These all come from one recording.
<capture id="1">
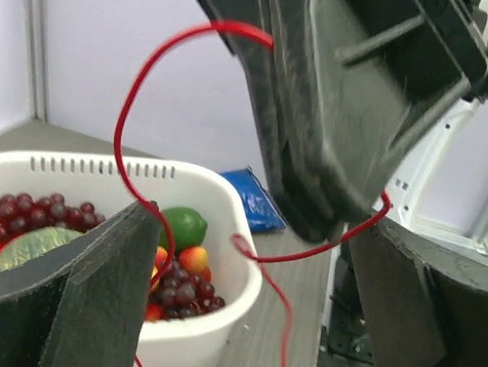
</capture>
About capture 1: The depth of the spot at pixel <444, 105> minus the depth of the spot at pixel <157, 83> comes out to -743 millimeters.
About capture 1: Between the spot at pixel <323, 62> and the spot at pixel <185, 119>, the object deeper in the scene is the spot at pixel <185, 119>.
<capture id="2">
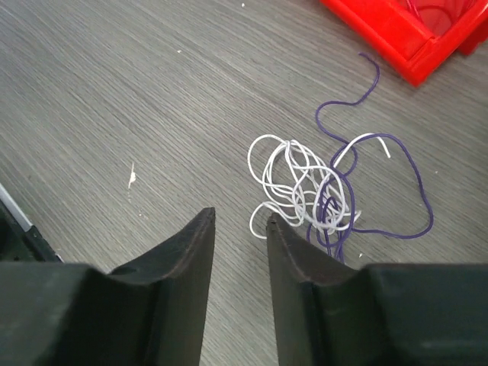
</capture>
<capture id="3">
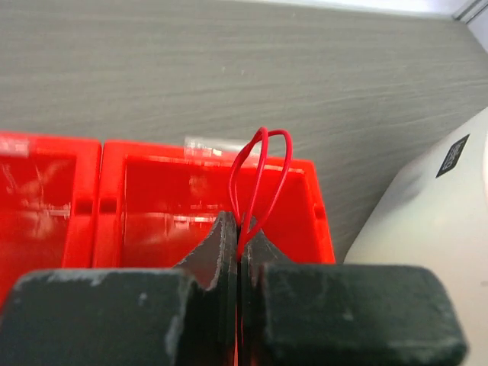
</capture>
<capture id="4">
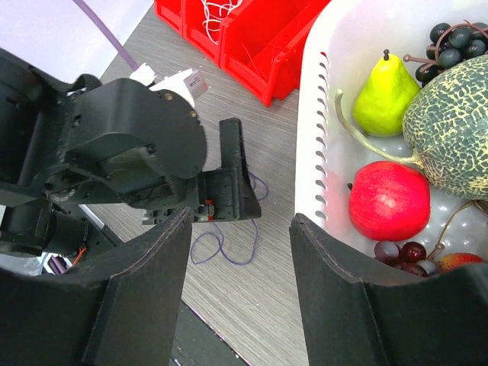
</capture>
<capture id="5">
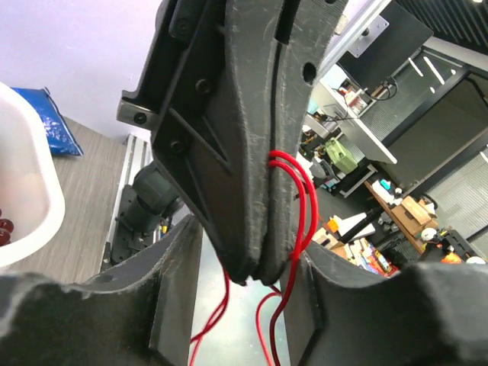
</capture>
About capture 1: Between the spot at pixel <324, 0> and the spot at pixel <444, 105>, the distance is 42 millimeters.
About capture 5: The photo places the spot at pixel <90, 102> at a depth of 693 millimeters.
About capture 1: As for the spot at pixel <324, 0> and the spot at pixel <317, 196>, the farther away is the spot at pixel <324, 0>.
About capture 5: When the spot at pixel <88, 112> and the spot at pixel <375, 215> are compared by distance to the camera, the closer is the spot at pixel <88, 112>.
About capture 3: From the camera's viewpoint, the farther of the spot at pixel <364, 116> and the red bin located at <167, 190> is the spot at pixel <364, 116>.
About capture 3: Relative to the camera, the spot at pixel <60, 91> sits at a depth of 231 millimeters.
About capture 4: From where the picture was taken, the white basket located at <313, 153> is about 221 millimeters away.
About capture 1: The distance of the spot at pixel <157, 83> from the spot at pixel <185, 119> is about 94 millimeters.
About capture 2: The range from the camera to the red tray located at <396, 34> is 192 millimeters.
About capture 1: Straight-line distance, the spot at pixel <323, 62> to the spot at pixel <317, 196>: 28 millimeters.
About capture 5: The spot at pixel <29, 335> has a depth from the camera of 32 millimeters.
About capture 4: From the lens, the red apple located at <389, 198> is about 255 millimeters away.
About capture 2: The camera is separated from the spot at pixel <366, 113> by 225 millimeters.
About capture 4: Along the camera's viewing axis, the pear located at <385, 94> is 289 millimeters out.
